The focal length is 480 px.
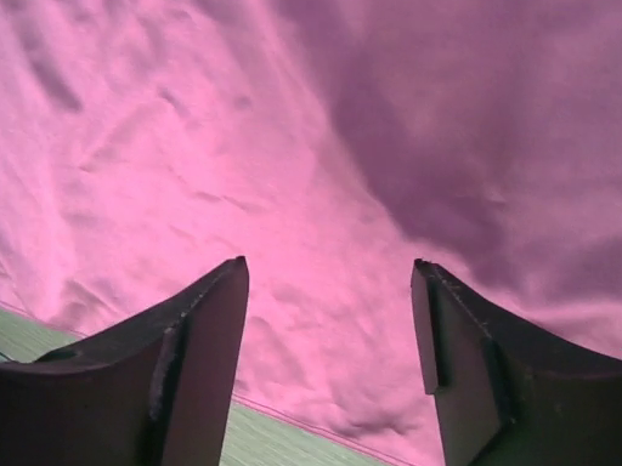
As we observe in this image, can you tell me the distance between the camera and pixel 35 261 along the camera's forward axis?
0.979 ft

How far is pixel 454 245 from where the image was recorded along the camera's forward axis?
180 millimetres

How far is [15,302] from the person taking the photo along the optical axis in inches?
12.91

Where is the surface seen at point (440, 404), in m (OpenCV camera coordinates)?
(0.032, 0.043, 0.119)

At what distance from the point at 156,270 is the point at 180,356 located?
0.177 m

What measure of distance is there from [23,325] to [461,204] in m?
0.309

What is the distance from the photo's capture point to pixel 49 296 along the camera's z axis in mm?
309

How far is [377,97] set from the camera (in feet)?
0.555

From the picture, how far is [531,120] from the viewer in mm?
150

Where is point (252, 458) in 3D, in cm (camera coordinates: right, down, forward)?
(-3.5, 13.4, 29.0)

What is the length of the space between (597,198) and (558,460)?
11.9cm

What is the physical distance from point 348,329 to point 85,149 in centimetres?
15.7

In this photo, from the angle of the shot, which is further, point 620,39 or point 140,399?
point 620,39

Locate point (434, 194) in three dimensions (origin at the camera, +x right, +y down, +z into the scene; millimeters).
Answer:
(46, -14, 175)

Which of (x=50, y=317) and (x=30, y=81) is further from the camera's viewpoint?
(x=50, y=317)

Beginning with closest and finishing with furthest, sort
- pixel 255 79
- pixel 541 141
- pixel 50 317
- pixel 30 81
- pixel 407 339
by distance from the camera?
1. pixel 541 141
2. pixel 255 79
3. pixel 407 339
4. pixel 30 81
5. pixel 50 317

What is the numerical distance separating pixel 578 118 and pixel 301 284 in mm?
131

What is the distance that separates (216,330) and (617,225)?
13.3cm

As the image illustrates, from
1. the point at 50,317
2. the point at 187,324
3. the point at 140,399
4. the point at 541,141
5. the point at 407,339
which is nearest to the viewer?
the point at 140,399

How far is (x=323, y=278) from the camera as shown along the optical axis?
213 millimetres

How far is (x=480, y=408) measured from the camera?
0.084 meters

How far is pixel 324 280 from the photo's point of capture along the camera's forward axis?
0.213 meters
